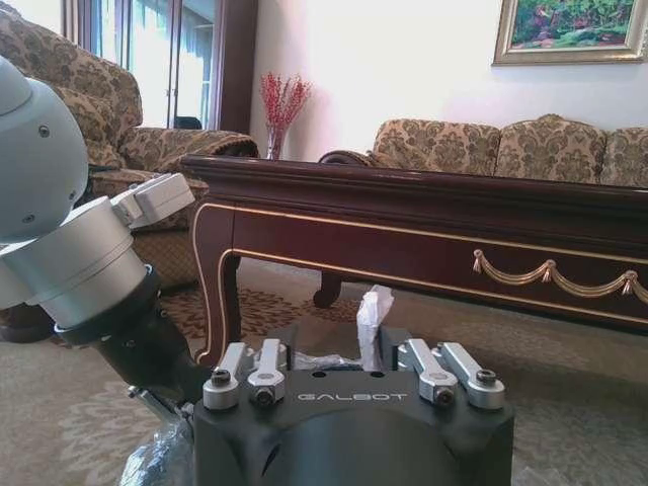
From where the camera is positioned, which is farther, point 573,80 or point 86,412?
point 573,80

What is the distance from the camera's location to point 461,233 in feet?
2.248

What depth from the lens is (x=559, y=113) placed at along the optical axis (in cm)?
242.2

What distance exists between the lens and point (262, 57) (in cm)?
317.2

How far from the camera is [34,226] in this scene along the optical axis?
21.3cm

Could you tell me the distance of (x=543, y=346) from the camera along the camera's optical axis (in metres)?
1.363

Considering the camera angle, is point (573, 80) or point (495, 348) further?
point (573, 80)

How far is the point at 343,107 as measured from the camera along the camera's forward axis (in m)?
2.946

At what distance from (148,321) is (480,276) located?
580mm

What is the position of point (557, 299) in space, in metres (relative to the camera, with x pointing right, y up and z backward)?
(0.392, -0.087, -0.646)

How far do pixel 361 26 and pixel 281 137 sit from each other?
972 mm

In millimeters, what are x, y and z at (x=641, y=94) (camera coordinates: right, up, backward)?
(1852, 874, -2254)

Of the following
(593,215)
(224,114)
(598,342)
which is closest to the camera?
(593,215)

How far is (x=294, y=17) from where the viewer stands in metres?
3.030

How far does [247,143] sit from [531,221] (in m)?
1.309

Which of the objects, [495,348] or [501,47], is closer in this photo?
[495,348]

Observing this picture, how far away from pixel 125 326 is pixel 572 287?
65.7 cm

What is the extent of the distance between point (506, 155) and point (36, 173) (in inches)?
97.41

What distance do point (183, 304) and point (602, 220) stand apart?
1.271 meters

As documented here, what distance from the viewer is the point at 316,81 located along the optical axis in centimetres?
301.0

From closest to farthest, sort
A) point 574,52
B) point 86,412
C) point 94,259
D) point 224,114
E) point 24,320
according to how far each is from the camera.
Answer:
point 94,259 < point 86,412 < point 24,320 < point 574,52 < point 224,114

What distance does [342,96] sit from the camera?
293.7cm

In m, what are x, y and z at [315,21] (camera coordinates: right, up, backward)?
(-0.027, 1.697, -2.964)
